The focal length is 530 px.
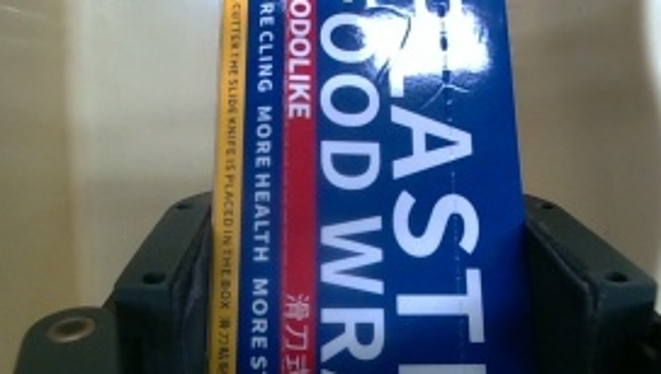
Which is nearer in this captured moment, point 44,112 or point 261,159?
point 261,159

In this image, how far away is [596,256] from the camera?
79 mm

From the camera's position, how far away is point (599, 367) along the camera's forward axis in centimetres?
7.5

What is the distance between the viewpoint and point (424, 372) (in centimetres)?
8.3

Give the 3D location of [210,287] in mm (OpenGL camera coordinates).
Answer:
(-19, -16, -83)

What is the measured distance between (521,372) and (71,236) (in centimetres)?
19.7

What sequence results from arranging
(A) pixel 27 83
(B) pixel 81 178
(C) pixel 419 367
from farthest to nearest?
(B) pixel 81 178
(A) pixel 27 83
(C) pixel 419 367

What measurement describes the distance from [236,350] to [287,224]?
0.021 meters

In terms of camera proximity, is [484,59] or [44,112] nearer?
[484,59]

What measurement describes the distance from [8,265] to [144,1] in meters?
0.116

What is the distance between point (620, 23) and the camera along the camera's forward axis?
0.364ft

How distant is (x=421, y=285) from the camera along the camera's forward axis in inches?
3.39

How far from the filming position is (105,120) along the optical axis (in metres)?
0.219

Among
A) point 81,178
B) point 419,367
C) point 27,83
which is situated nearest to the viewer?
point 419,367

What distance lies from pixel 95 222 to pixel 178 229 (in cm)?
16.3

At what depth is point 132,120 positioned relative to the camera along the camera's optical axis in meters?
0.222

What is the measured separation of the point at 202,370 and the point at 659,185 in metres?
0.088

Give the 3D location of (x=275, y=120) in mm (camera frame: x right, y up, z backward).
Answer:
(-9, 11, -89)

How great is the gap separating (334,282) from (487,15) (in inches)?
2.20

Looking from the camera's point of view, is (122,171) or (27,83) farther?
(122,171)

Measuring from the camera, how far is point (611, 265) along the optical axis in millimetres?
77

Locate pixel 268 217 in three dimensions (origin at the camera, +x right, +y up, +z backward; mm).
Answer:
(-10, -5, -86)

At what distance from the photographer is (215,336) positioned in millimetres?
81
